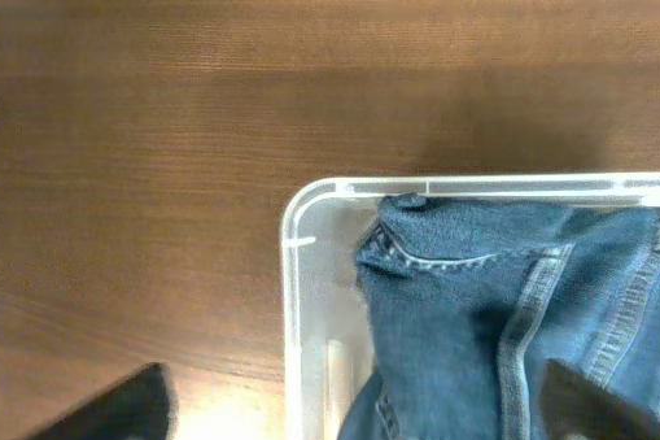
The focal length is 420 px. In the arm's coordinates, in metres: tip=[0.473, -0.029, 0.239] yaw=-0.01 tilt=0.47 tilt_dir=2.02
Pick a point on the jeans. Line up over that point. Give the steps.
Jeans: pixel (510, 286)
Going straight down, the gripper lands at: (410, 291)
Gap right in the image: about 0.052 m
Gap up in the image: about 0.003 m
Image right, in the arm's axes = (cos(yaw), sin(yaw)) = (cos(-0.01), sin(-0.01)) = (1.000, -0.010)
Image up, in the arm's axes = (-sin(yaw), cos(yaw)) = (0.010, 1.000)
Move = gap right * image right + gap up * image up = 0.052 * (1.000, -0.010) + 0.003 * (0.010, 1.000) = (0.052, 0.002) m
Goal = tip + move = (0.473, -0.029) + (0.052, 0.002) = (0.525, -0.027) m
Length of the move = sqrt(0.052^2 + 0.002^2) = 0.052 m
Lined up to begin with (within 0.02 m)? 0.052 >= 0.02, so no
